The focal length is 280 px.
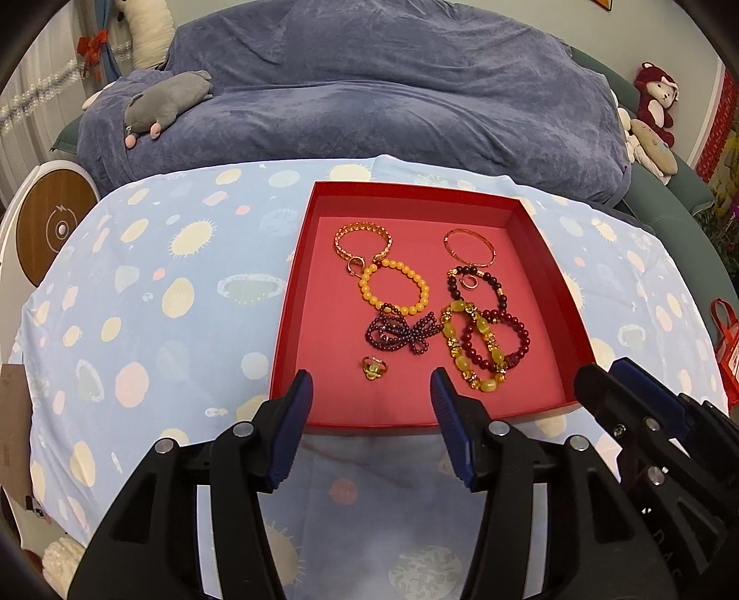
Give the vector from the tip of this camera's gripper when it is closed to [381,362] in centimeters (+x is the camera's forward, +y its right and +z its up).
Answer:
(7.1, 0.9, -1.0)

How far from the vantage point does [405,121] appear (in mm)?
705

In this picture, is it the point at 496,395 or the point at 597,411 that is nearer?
the point at 597,411

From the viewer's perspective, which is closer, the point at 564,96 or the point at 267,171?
the point at 267,171

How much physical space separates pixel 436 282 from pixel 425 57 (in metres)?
1.110

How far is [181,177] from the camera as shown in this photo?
0.387 meters

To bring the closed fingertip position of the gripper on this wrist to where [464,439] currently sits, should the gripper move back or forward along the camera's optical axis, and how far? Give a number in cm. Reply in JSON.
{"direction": "back", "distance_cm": 6.0}

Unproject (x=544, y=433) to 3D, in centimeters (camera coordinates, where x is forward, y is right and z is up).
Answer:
(18.4, 14.4, -11.1)

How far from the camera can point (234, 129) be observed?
68.2cm

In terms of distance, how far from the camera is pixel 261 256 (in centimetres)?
28.0

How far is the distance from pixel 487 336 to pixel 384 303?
0.305 feet

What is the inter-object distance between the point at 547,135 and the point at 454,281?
921 mm

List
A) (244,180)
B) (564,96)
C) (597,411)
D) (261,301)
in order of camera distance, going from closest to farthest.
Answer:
(597,411)
(261,301)
(244,180)
(564,96)

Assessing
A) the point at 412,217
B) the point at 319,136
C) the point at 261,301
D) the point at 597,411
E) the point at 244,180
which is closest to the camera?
the point at 597,411

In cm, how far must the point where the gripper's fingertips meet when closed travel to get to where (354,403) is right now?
8.1

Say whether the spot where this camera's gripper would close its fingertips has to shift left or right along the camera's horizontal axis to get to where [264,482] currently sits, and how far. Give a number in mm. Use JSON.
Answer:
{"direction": "left", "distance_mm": 29}

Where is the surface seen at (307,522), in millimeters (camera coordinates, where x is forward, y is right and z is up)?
(146, -42, -151)

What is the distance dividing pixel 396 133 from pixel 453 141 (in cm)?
17.1

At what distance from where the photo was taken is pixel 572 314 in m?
0.204

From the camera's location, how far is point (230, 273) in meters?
0.266

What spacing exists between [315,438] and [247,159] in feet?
2.716

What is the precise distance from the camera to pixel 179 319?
0.755 feet

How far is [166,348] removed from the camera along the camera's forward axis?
8.31 inches

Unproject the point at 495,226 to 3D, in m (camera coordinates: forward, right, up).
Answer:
(0.325, 0.158, 0.092)

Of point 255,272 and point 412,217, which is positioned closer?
point 255,272

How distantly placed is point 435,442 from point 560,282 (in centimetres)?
18.1

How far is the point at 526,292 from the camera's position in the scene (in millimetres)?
268
